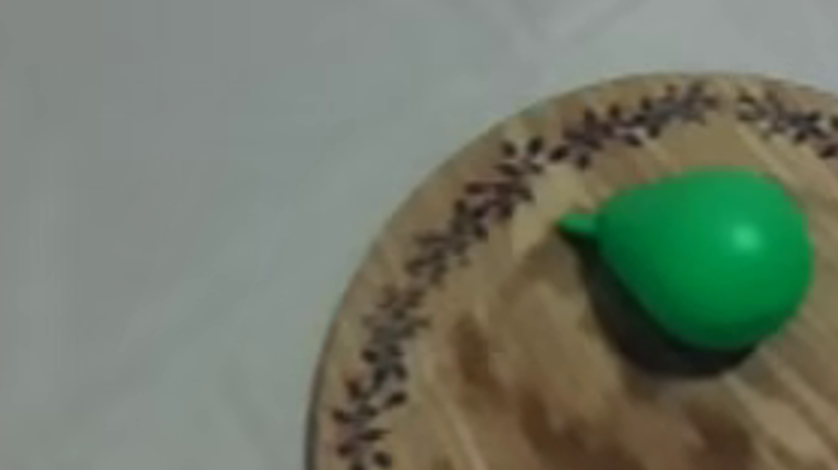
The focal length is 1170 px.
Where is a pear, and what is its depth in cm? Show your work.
Pixel: (697, 236)
Edge pixels: (649, 185), (785, 321)
Size in the image = √((785 - 649)² + (321 - 185)²) = 192 px
True size ≈ 7.1 cm
Distance = focal length · true size / size in the image = 1170 · 7.1 / 192 = 43.3 cm
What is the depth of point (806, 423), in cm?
41.0
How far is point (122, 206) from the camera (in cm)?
47.9
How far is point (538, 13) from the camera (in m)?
0.50
